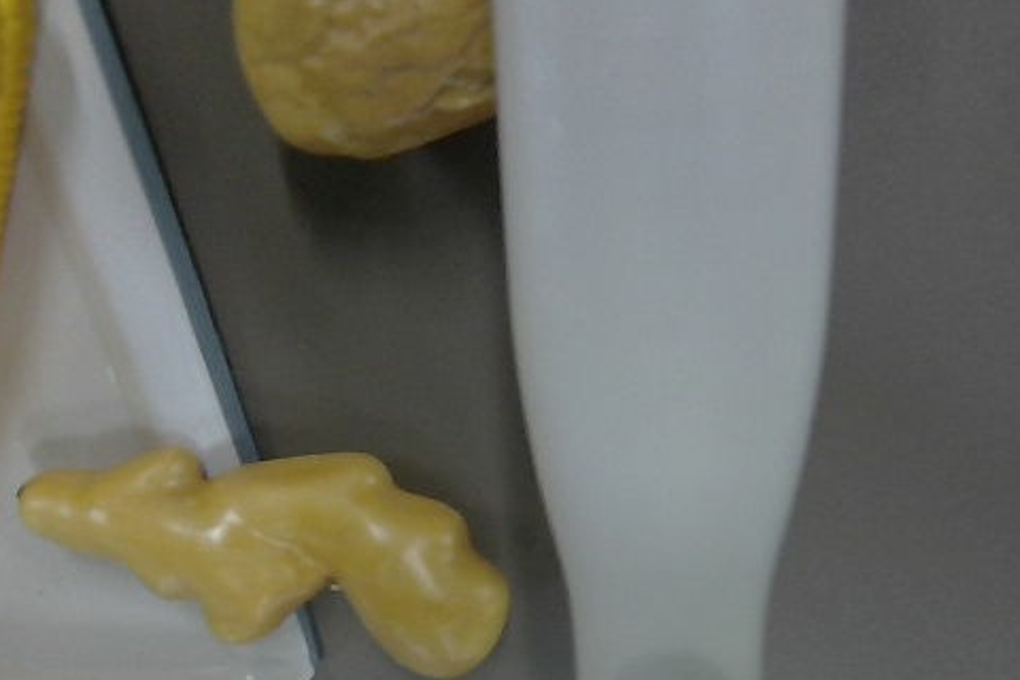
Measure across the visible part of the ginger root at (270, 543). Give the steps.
Real size ≈ 13.3 cm
Endpoints: (21, 499), (506, 585)
Size in pixels = √((506 - 21)² + (585 - 499)²) = 493 px
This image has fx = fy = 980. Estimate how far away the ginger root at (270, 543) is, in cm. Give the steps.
Depth = focal length × real size / size in pixels = 980 × 13.3 / 493 = 26.4 cm
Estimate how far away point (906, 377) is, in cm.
24.6
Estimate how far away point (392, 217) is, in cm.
25.3
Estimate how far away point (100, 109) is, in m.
0.246
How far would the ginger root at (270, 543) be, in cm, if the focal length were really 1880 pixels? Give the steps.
Depth = focal length × real size / size in pixels = 1880 × 13.3 / 493 = 50.7 cm
